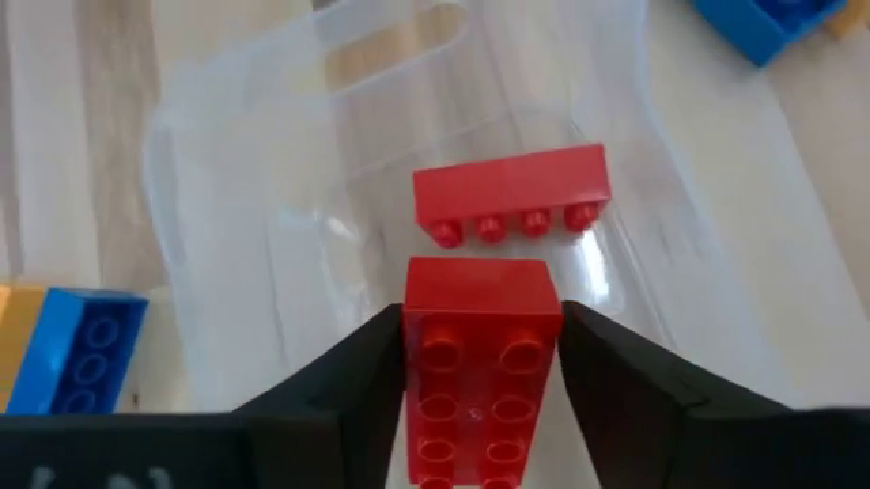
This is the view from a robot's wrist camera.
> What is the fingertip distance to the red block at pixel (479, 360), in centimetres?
Something like 1.5 centimetres.
